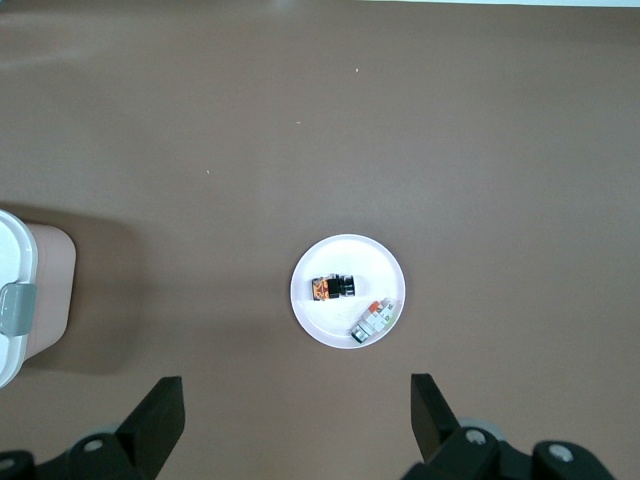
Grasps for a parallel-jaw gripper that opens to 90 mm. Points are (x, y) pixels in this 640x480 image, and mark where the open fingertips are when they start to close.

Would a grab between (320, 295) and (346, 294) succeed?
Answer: No

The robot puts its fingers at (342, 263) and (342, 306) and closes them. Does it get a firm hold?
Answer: Yes

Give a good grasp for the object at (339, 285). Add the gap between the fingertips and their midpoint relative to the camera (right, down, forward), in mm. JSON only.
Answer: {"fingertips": [[330, 269], [335, 302]], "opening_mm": 55, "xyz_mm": [17, 72, 629]}

